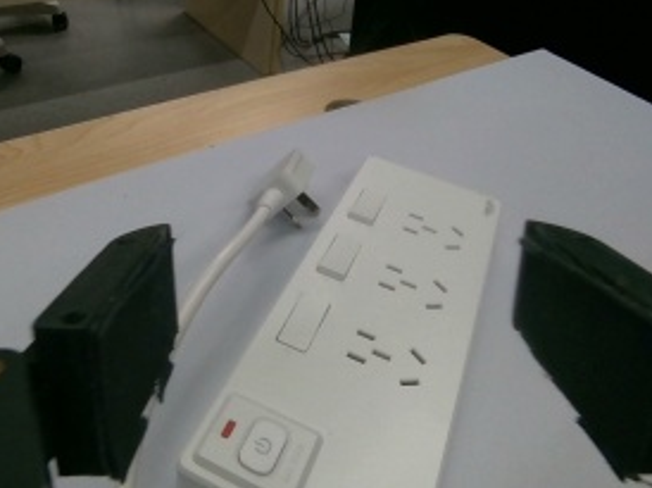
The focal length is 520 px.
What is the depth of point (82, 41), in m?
1.830
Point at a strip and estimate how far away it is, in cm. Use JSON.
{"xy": [358, 343], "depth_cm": 21.9}
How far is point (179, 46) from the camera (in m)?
1.883
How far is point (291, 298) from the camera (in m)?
0.232
